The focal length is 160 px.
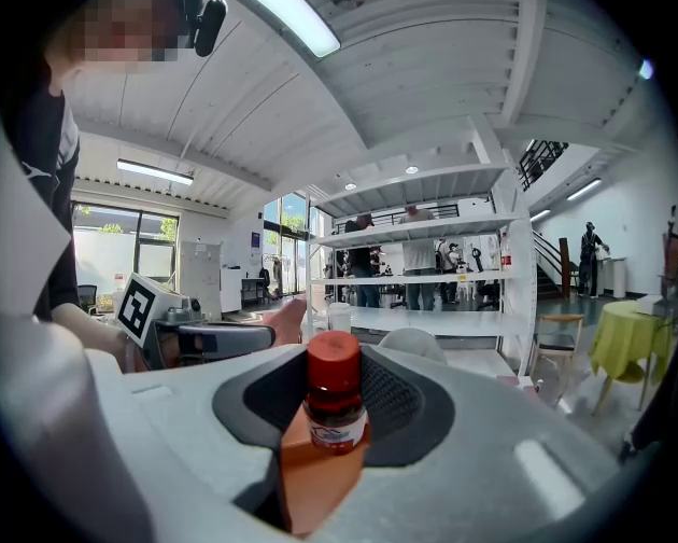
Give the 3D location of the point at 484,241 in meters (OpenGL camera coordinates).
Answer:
(3.600, 0.707, -3.186)

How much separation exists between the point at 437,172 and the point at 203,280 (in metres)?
4.245

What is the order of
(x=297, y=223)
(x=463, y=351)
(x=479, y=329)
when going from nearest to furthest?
(x=479, y=329), (x=463, y=351), (x=297, y=223)

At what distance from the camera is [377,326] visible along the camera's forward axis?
128.1 centimetres

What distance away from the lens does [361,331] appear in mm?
1969

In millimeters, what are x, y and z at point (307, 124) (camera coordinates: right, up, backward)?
(-378, 1762, -1518)

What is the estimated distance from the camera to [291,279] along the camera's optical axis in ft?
19.570

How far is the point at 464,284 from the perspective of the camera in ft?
11.097

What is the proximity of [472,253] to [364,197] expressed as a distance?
7.382 feet

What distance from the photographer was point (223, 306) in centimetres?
325.0

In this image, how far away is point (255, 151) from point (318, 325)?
101.74 inches

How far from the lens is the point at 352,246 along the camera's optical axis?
6.659ft

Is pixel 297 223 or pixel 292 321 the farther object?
pixel 297 223

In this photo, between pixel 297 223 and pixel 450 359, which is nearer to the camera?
pixel 450 359

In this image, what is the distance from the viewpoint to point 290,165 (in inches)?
89.87

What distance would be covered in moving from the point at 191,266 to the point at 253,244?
1.953m

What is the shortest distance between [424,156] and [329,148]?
583.6 cm

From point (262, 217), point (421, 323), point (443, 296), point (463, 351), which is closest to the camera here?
point (421, 323)

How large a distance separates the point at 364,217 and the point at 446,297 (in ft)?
8.082

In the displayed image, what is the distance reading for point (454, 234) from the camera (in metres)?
1.439

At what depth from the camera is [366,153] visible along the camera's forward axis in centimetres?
186.6

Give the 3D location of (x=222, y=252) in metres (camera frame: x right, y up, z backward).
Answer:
(-2.767, 0.434, -3.343)

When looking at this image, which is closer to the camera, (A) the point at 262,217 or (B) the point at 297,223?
(A) the point at 262,217
